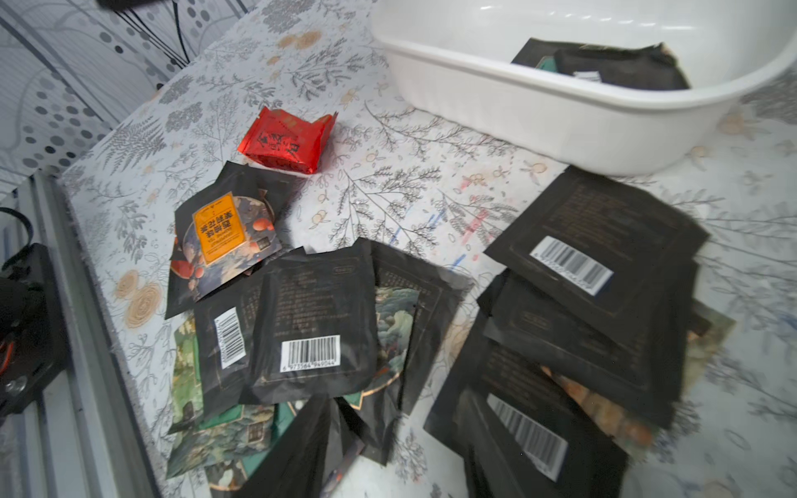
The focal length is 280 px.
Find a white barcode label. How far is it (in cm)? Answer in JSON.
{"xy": [565, 260], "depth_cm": 15.1}
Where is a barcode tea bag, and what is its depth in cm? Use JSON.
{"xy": [599, 242], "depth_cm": 15.1}
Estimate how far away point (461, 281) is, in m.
0.172
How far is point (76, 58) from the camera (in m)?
0.433
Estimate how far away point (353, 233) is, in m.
0.221
